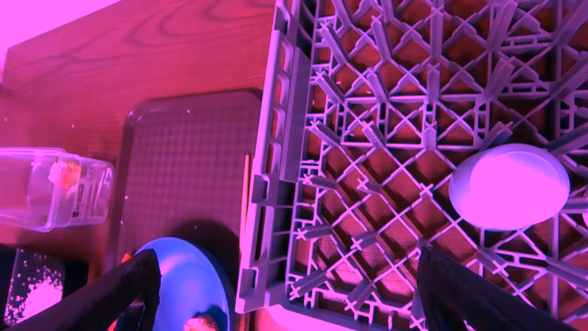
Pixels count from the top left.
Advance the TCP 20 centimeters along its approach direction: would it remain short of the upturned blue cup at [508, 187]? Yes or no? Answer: No
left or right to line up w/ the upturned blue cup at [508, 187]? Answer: Right
